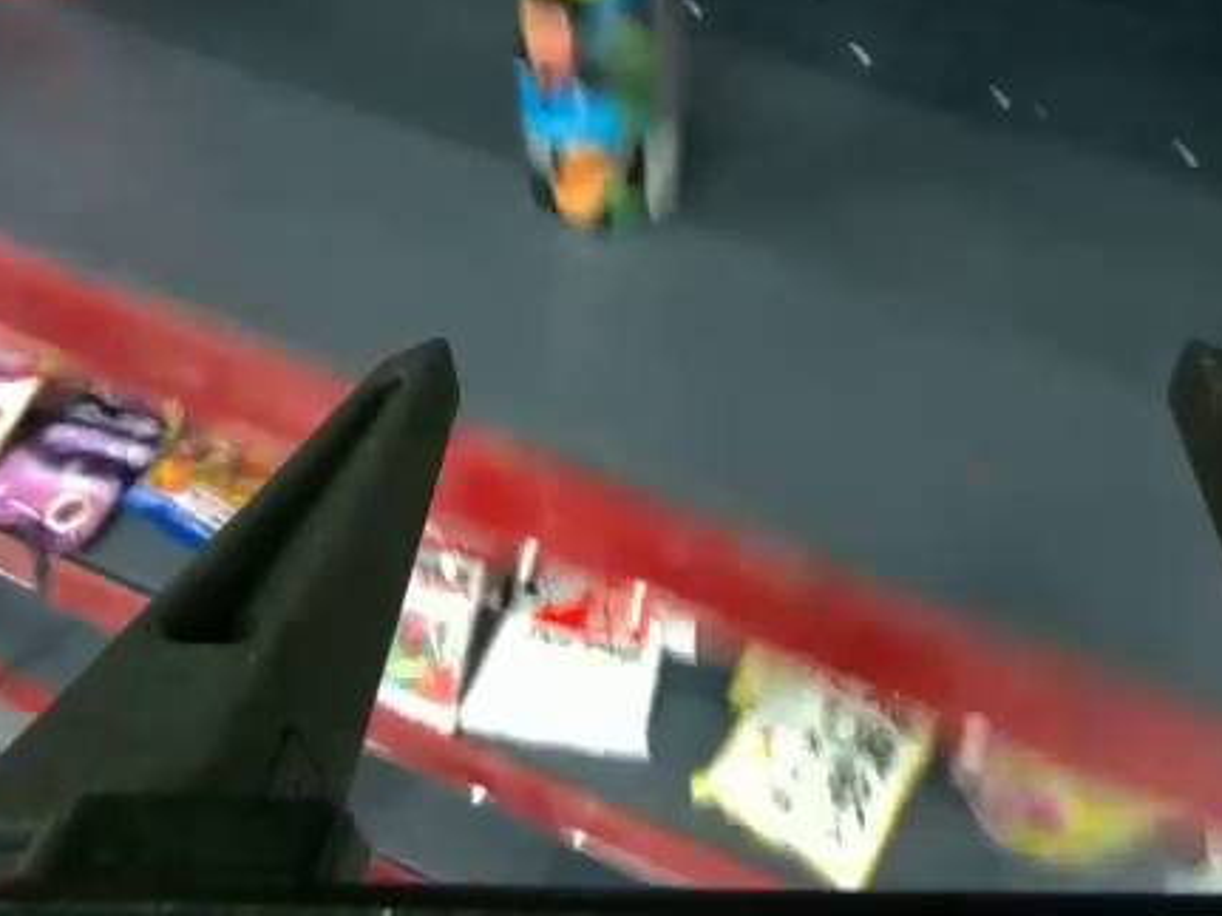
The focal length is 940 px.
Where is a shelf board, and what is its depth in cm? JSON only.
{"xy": [971, 381], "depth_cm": 37.1}
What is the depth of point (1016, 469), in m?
0.346
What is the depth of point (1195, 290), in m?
0.418
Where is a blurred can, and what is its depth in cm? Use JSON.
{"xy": [591, 66], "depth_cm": 32.7}
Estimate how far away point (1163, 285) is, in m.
0.419
